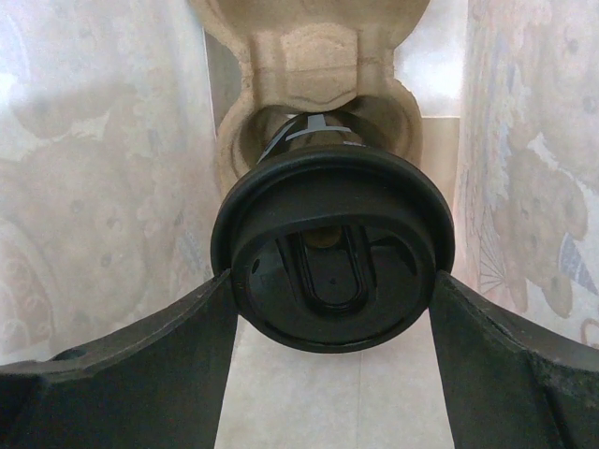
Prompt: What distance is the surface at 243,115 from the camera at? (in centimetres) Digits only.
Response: 21.3

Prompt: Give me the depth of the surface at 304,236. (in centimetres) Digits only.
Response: 13.5

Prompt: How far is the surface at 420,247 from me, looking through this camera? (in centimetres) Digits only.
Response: 12.6

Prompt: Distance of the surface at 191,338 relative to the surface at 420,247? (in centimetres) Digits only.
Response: 7.2

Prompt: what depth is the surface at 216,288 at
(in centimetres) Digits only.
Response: 12.4

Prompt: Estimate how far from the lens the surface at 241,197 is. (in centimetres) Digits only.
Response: 13.4

